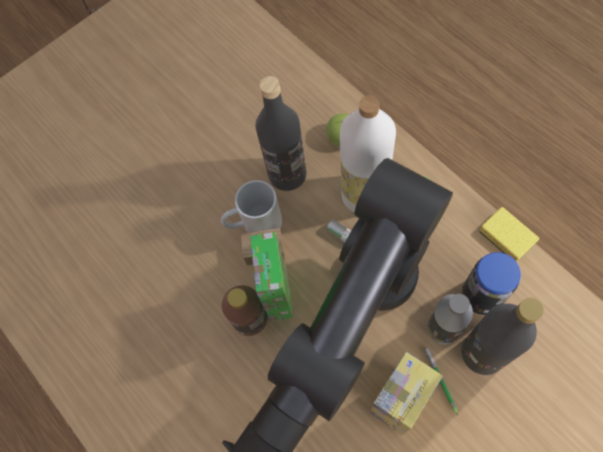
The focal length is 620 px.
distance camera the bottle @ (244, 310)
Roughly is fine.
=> 101 centimeters.
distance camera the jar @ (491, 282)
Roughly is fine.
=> 97 centimeters.
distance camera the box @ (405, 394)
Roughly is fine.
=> 90 centimeters.
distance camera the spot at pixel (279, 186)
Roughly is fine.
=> 120 centimeters.
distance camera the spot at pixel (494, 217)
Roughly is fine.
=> 113 centimeters.
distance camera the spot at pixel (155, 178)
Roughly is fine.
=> 124 centimeters.
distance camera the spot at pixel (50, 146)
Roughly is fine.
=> 129 centimeters.
